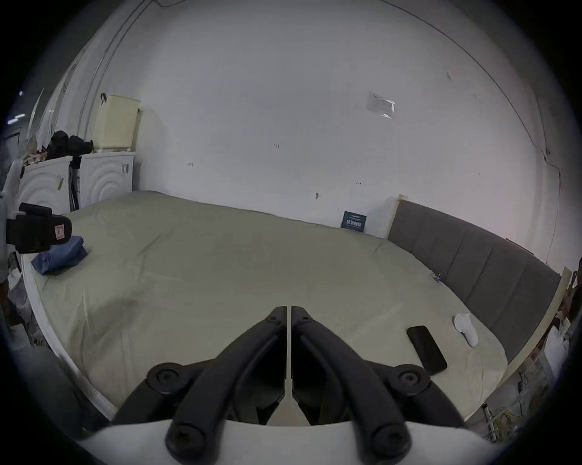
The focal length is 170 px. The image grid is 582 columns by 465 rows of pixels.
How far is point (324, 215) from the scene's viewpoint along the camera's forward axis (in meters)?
1.201

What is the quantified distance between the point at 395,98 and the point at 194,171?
64.32 inches

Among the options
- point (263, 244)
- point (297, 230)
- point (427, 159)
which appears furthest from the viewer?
point (427, 159)

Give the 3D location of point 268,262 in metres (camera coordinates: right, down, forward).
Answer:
(-0.073, 0.096, 0.537)

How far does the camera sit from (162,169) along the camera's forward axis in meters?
1.119

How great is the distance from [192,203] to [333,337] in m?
1.181

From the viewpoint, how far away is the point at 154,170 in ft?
3.687

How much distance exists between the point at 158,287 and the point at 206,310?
0.138m

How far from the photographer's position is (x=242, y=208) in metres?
1.204

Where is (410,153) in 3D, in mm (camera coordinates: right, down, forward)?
(909, -606, 1011)

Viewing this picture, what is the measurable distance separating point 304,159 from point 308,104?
15.83 inches

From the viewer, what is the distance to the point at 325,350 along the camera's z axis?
0.061 meters

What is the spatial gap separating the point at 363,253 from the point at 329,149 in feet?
2.400

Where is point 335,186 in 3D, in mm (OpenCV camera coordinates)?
(306, -317, 1138)

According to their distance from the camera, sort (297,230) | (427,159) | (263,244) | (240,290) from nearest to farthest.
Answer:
(240,290) → (263,244) → (297,230) → (427,159)

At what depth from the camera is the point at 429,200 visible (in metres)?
1.110

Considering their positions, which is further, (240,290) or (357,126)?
(357,126)

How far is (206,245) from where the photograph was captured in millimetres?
545

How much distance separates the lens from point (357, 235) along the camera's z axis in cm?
103.5

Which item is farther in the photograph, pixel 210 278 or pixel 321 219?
pixel 321 219

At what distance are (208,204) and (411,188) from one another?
1502 mm

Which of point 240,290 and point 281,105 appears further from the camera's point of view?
point 281,105

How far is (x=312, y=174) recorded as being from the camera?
1118 millimetres
